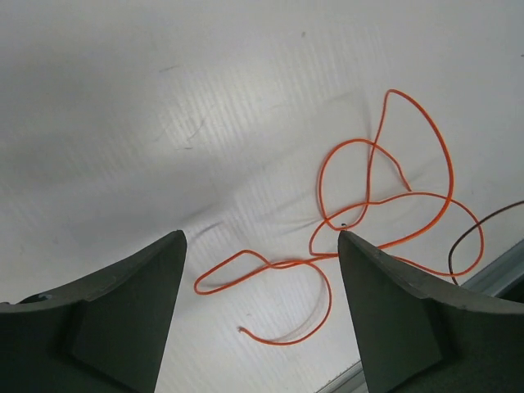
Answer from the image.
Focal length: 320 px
> What left-right shift would put the TCP in line with the metal strip at [503, 273], in centimetres? A rough figure will do. Return JSON. Positive means right.
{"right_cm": 27}
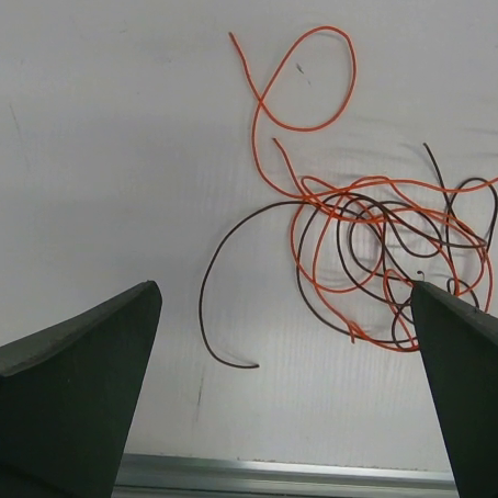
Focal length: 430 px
> What left-right shift would put the TCP in line with the metal strip, in centimetres? A rough figure will do. Return JSON. Use signs: + is right.
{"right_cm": -8}
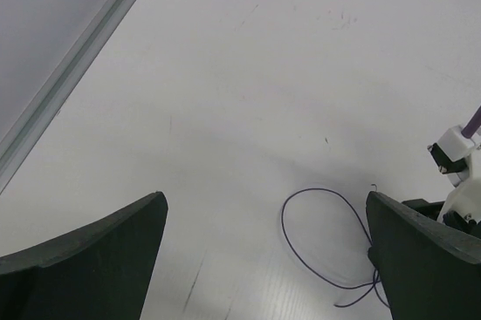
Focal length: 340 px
> What left-right shift would put the TCP in line with the metal strip at [3, 163], in centimetres? A rough figure will do. Return JSON. Use signs: + is right.
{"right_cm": -28}
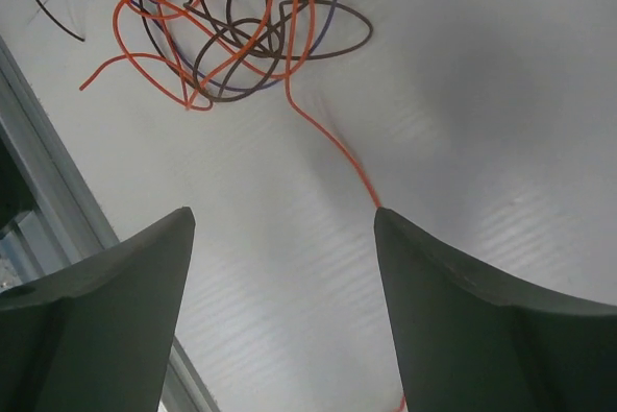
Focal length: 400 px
> What left-right shift would put the TCP in line with the metal strip at [71, 212], in centimetres? A rough figure will do. Return JSON. Use signs: + is right.
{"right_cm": -15}
